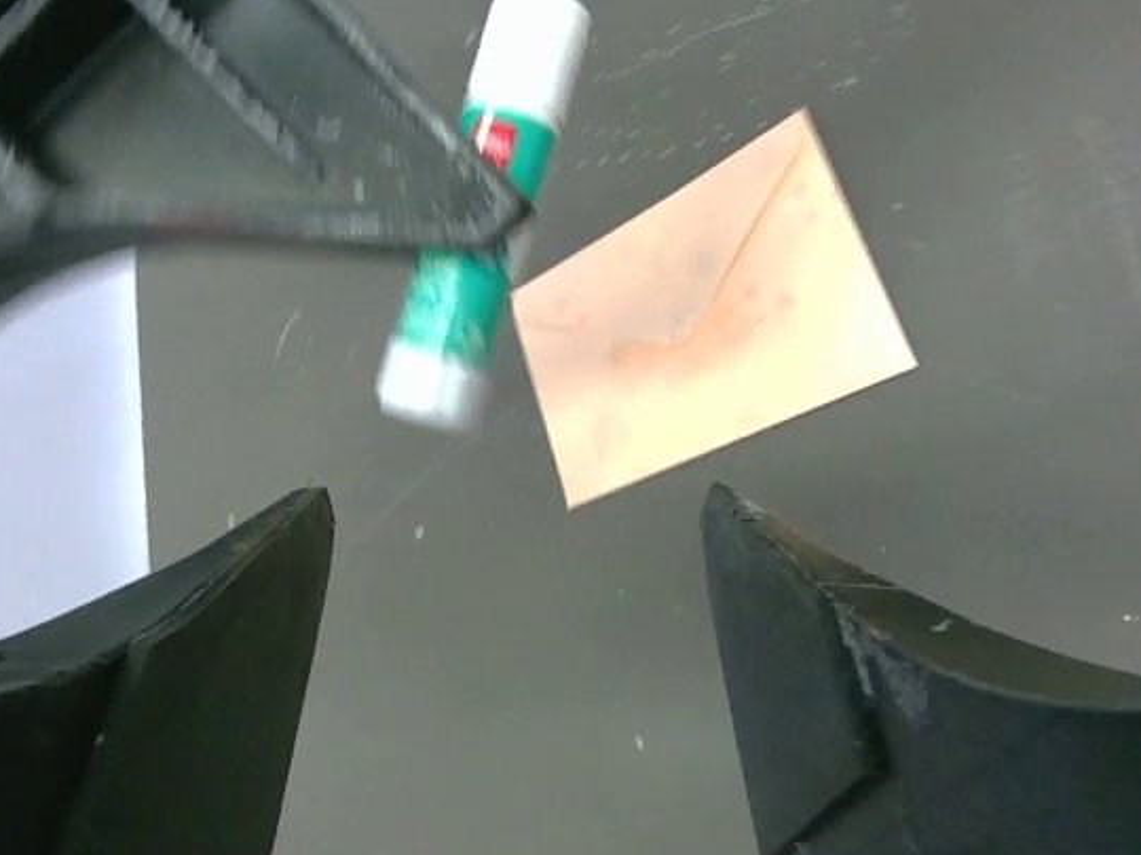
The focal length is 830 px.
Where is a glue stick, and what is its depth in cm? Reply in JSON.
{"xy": [438, 359], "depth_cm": 16.4}
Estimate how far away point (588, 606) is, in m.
0.373
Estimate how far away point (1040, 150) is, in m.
0.273
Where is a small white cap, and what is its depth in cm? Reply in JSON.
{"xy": [527, 64], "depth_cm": 16.2}
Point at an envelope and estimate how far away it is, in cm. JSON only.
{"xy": [734, 309], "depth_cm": 33.9}
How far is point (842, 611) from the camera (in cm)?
8.8
